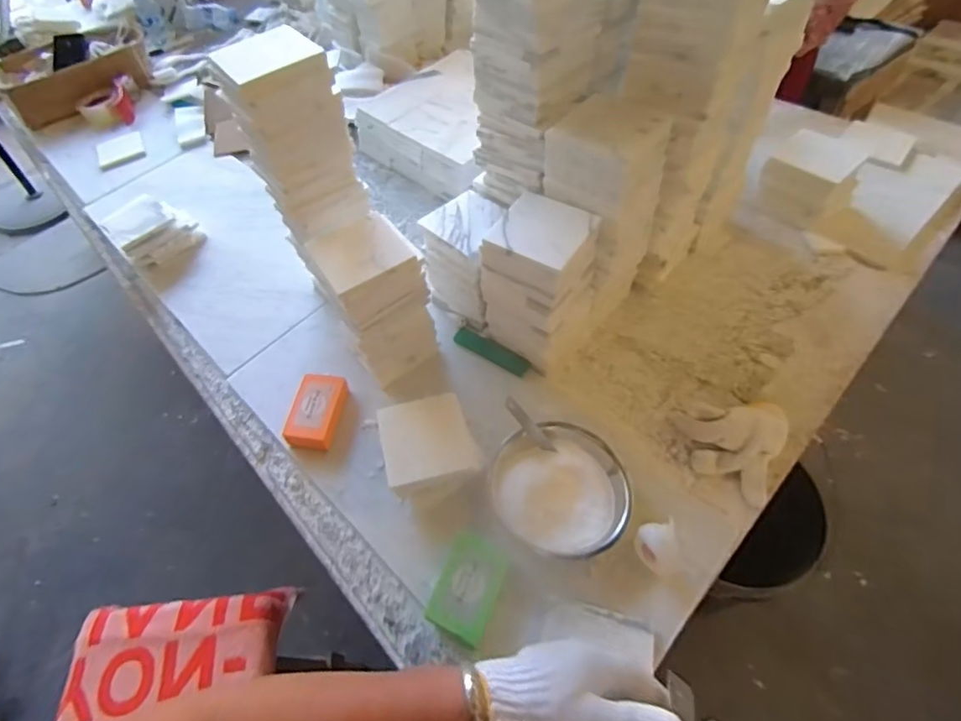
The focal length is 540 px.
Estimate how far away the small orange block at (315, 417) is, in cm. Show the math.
Opposite edges: (328, 375), (303, 449)
Physical span ~ 10.3 cm
Span in the image = sqrt((328 - 303)**2 + (449 - 375)**2) = 78 px
Distance from the camera = focal length * physical span / span in the image = 540 * 10.3 / 78 = 71.3 cm
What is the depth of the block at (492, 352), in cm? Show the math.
Opposite edges: (455, 332), (529, 372)
Physical span ~ 11.9 cm
Span in the image = sqrt((529 - 455)**2 + (372 - 332)**2) = 84 px
Distance from the camera = focal length * physical span / span in the image = 540 * 11.9 / 84 = 76.5 cm
